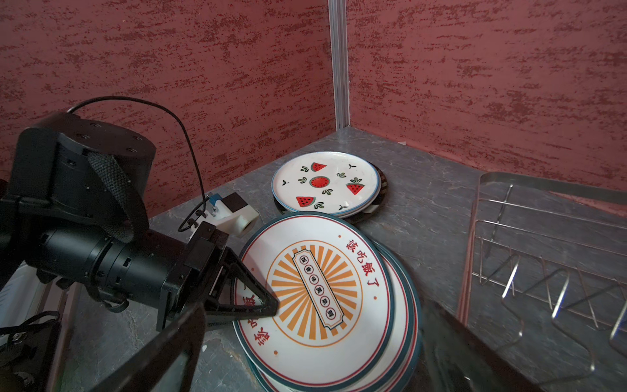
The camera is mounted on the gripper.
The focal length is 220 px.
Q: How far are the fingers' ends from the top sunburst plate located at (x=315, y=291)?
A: About 166 millimetres
